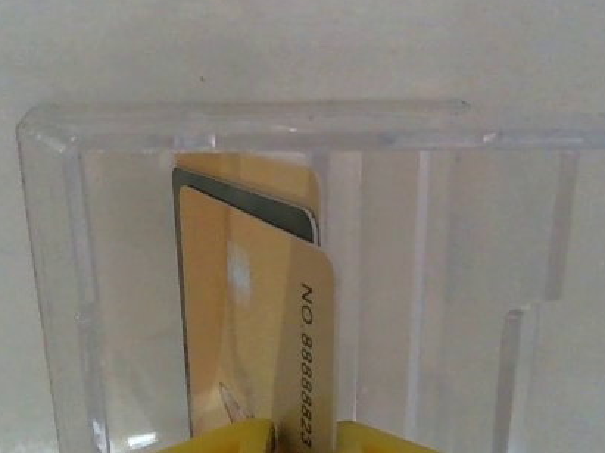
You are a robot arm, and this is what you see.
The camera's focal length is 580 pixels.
1. From the camera, how far is point column 526, row 109?
135 millimeters
2. Work out how far point column 109, row 212 is from the camera's viewpoint.
123 millimeters
3. Point column 69, row 172 is how far from the camera?
120 millimeters
4. How far is point column 383, row 277 from point column 492, row 34?
60 millimeters
